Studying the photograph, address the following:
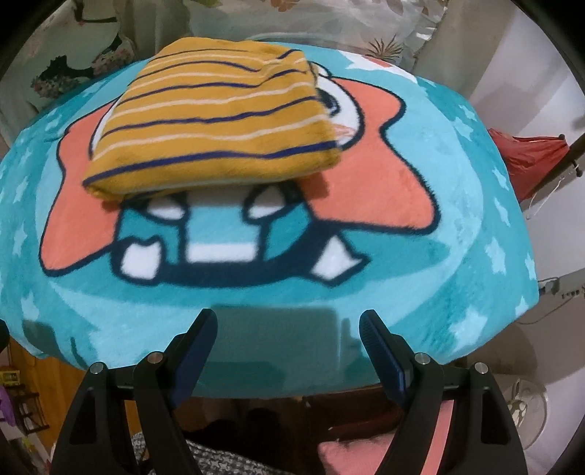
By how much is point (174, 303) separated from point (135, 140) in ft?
0.414

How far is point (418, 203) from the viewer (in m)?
0.195

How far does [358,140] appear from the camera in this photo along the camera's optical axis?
212 millimetres

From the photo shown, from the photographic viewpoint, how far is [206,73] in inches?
5.84

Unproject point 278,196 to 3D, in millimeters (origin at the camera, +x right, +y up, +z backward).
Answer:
(-9, 45, -180)

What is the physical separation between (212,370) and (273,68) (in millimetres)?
251

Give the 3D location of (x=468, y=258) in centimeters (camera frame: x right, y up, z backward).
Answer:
(19.1, -0.8, -18.3)

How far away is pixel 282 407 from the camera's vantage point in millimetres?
139

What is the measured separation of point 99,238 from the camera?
150 mm

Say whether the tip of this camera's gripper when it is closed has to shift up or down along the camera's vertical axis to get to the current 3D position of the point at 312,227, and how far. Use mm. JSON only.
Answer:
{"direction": "up", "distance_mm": 55}

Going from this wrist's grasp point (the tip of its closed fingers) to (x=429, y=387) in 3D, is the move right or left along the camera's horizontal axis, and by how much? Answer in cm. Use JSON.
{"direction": "right", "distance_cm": 4.6}

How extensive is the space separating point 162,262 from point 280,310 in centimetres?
9.7

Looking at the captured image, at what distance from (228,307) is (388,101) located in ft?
1.076

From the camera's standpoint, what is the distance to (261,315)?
0.496 ft

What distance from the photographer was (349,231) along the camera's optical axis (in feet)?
0.584

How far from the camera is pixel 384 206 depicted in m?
0.190

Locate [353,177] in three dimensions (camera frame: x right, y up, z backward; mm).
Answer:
(60, 69, -195)

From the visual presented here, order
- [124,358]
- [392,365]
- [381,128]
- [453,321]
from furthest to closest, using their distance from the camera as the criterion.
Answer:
[381,128] → [453,321] → [124,358] → [392,365]

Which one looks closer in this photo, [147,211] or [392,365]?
[392,365]

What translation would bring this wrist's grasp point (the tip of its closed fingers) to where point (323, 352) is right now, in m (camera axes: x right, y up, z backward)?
(0.023, -0.035, -0.019)

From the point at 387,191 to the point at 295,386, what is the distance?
0.186 m

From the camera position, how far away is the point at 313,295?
0.160 meters

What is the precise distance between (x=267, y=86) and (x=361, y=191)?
4.90 inches

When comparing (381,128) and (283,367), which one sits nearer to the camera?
(283,367)

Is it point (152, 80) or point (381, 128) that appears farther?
point (381, 128)

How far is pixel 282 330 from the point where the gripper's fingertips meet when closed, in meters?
0.028

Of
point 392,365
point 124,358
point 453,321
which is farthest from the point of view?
point 453,321
